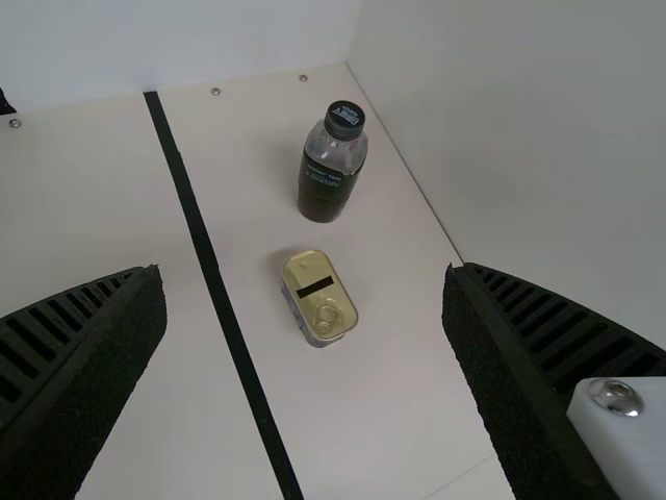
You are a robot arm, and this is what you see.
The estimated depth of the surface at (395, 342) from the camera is 48.2 centimeters.
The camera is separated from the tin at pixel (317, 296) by 44.2 centimeters.
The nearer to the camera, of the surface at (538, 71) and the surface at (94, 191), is the surface at (538, 71).
